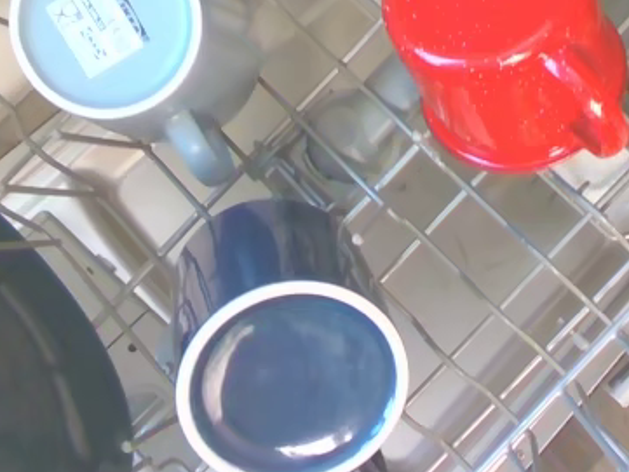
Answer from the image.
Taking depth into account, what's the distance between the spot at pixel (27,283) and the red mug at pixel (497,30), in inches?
9.5 inches.
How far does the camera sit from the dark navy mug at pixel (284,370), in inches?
15.5 inches.
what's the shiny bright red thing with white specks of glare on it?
An upside-down mug
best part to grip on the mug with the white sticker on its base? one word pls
Handle
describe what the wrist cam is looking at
The camera is looking down into a dishwasher-style wire rack holding several upside-down mugs in different colours. A large dark item is partly visible at the left edge, and a pale surface shows through the wires below.
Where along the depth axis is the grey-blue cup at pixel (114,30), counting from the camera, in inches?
16.5 inches.
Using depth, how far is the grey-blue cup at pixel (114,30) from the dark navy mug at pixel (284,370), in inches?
5.9 inches.
